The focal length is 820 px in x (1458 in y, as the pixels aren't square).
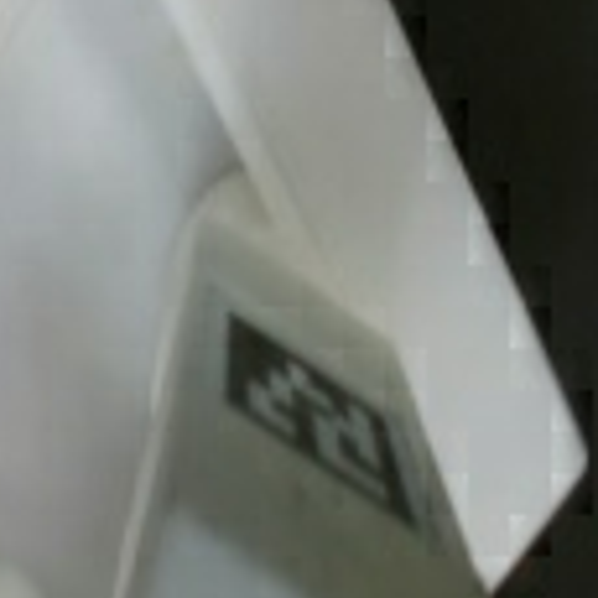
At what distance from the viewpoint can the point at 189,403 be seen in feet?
0.245

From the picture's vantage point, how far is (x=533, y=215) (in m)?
0.159

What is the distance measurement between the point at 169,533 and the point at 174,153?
0.094 metres

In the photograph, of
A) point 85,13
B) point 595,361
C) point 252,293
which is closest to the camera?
point 252,293

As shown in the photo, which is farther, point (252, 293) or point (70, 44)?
point (70, 44)

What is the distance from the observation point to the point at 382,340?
0.414ft

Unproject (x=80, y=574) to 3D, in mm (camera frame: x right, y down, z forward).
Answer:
(-44, 31, 162)

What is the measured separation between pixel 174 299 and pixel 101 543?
33mm

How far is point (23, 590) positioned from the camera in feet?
0.524

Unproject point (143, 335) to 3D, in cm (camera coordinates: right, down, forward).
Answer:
(-3.0, 0.4, 15.5)

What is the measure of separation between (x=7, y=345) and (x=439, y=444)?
0.081 m

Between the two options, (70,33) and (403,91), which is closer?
(403,91)

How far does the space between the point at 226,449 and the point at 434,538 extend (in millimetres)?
23

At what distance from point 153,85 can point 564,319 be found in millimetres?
82

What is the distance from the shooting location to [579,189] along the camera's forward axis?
0.521 ft

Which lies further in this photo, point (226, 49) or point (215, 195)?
point (215, 195)

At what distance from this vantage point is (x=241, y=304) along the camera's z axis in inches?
4.05

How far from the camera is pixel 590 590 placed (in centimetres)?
17.3

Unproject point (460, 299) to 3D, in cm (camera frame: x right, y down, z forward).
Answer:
(2.5, 0.0, 12.8)

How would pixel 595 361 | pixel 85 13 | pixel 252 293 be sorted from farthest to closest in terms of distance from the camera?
pixel 595 361 → pixel 85 13 → pixel 252 293

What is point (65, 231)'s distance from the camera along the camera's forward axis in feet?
0.493

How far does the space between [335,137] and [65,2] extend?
54 millimetres

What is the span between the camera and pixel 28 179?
0.486ft
